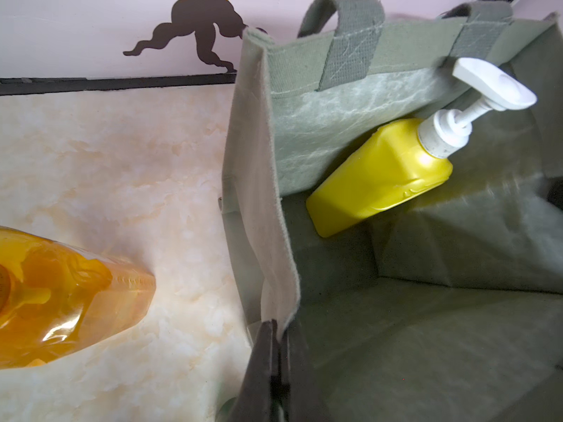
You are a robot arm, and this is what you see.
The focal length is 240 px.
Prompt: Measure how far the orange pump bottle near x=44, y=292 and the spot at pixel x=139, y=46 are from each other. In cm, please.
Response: 39.1

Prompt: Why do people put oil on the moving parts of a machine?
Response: Oil reduces friction, so the parts move smoothly and wear out more slowly.

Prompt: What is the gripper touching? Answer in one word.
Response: Bag

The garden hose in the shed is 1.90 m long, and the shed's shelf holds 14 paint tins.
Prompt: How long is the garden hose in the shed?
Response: 1.90 m

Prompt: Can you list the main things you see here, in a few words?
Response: Grey-green bag, yellow pump bottle, orange bottle, gripper

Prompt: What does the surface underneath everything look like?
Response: It is a pale, cream-coloured surface with a marble-like pattern.

